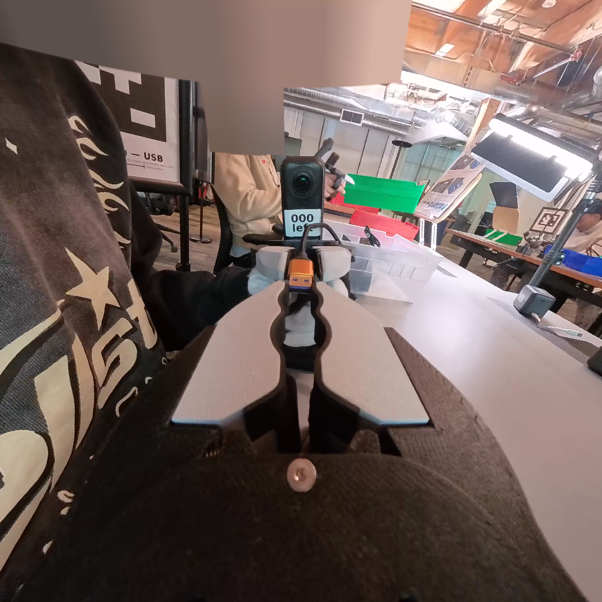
the USB plug at (301, 272) depth:
0.14m
point (235, 502) depth:
0.05m
point (520, 213) depth:
4.83m
point (598, 143) depth:
4.06m
point (506, 203) depth:
2.40m
point (191, 290) depth:
0.32m
point (156, 431) depth from viewpoint:
0.06m
